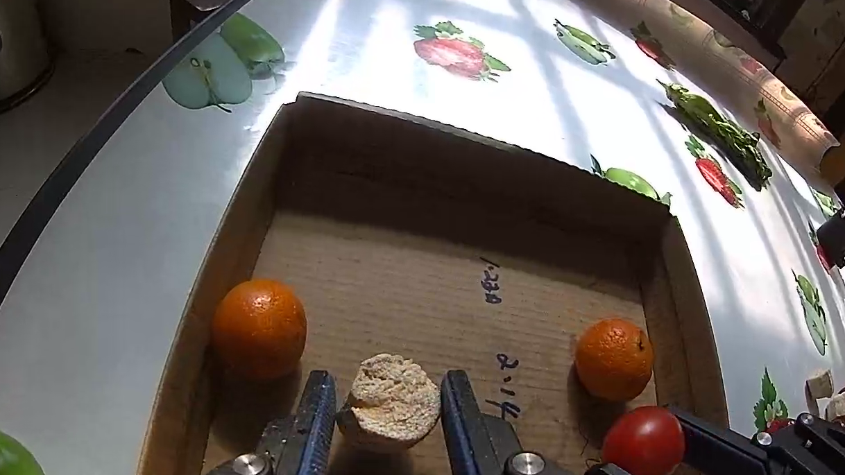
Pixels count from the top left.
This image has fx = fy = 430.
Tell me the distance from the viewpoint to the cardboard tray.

184mm

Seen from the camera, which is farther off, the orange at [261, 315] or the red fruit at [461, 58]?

the red fruit

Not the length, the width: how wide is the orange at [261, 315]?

29mm

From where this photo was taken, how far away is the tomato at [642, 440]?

113mm

